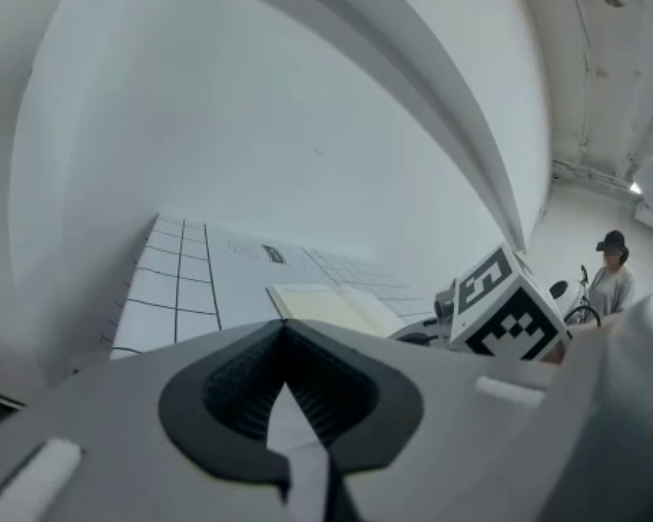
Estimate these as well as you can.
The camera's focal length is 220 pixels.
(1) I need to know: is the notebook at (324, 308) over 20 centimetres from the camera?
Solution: yes
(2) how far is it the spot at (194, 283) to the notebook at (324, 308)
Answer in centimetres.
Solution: around 22.7 centimetres
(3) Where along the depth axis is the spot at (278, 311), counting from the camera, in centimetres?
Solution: around 32.8 centimetres
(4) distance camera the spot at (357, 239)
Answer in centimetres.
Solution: around 79.8 centimetres
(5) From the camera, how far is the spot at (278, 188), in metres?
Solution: around 0.532 metres
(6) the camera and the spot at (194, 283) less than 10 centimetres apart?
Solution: no
